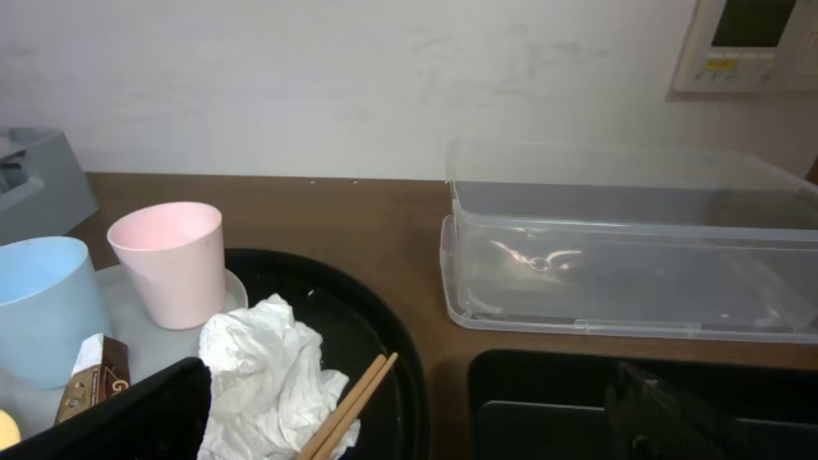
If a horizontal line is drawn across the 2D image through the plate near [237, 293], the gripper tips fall below it.
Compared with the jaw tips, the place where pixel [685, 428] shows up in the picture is lower.
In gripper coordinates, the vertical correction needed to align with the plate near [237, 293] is 130 millimeters down.
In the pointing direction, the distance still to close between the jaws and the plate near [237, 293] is 232 millimeters.
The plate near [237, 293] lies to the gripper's left.
